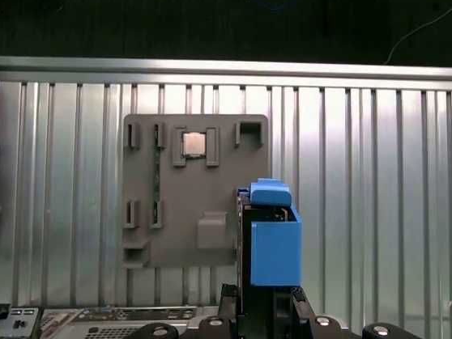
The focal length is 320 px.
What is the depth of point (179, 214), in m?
0.45
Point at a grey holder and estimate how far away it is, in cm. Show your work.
Location: (188, 162)
Opposite edges: (195, 115), (195, 265)
Apparent size = 265 - 115 = 150 px
Actual size: about 21.4 cm
Depth = focal length * actual size / apparent size = 320 * 21.4 / 150 = 45.7 cm
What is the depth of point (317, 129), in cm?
47.5
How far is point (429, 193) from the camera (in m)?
0.48
